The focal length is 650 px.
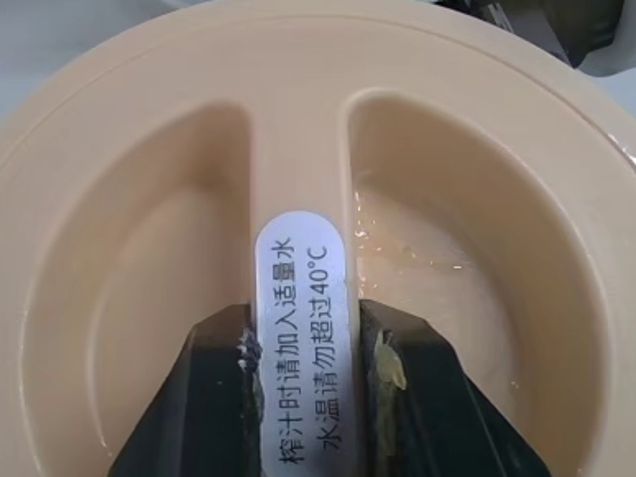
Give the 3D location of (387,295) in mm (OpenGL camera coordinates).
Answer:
(12, -10, -118)

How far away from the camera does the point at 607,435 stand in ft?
0.31

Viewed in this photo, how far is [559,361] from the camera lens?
106 mm

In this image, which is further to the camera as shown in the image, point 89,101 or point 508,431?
point 89,101

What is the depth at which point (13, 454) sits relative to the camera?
0.09 m

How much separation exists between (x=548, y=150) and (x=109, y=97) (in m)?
0.08

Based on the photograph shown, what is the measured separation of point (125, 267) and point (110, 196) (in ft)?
0.04

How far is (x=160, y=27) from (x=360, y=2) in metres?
0.04

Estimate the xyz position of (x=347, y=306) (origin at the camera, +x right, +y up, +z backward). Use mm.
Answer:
(4, -10, -94)

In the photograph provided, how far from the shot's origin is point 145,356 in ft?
0.36

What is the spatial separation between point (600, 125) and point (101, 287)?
9.1 centimetres

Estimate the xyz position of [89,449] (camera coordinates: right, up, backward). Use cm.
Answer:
(-3.6, -3.3, -9.7)

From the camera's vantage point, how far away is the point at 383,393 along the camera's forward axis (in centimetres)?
7.8

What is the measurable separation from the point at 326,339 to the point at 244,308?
14mm

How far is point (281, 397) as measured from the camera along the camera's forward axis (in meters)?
0.09

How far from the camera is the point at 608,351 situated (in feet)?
0.33

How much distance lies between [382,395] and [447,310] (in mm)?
42

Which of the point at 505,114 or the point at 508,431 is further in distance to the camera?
the point at 505,114

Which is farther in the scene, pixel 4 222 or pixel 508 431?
pixel 4 222

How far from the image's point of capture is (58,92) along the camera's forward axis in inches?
4.45

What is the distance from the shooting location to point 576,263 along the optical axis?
107mm
